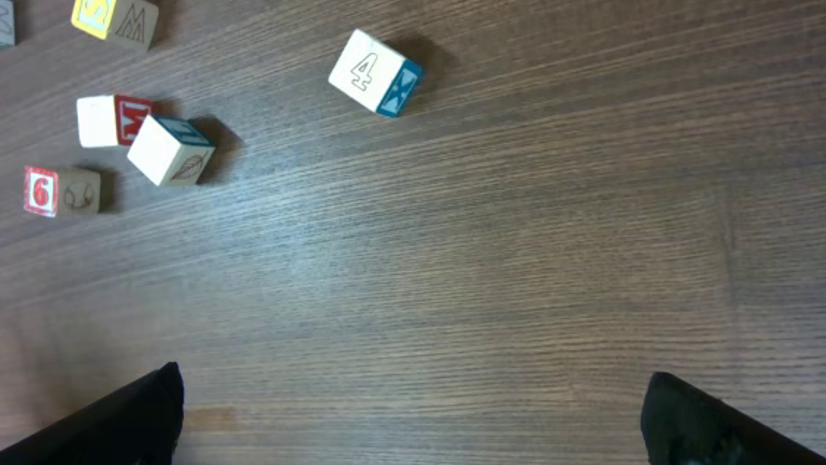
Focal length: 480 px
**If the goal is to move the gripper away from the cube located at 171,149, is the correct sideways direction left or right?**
right

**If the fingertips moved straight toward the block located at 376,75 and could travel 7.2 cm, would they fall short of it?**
yes

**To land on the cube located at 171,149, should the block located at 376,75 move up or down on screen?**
down

